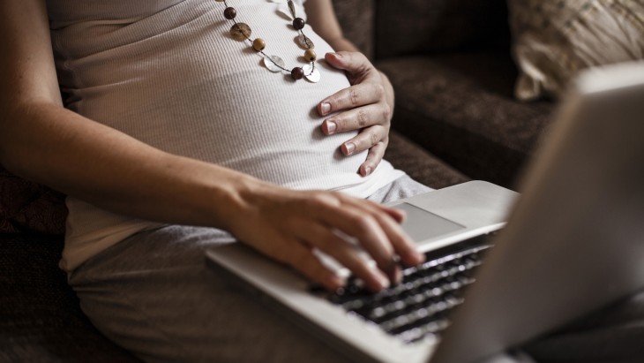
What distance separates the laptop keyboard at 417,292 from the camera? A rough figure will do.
Approx. 888 millimeters.
